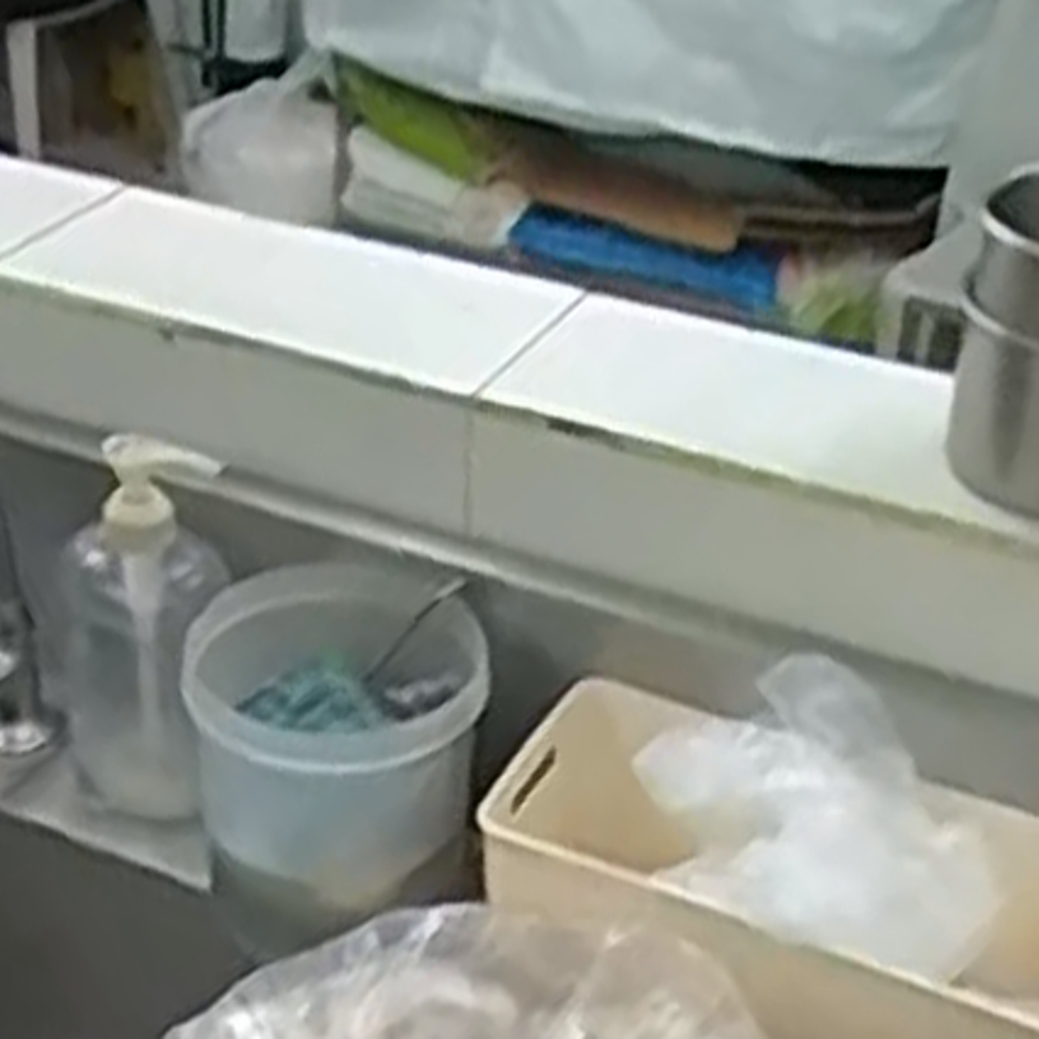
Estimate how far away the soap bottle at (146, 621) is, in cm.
103.7
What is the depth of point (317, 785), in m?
0.914
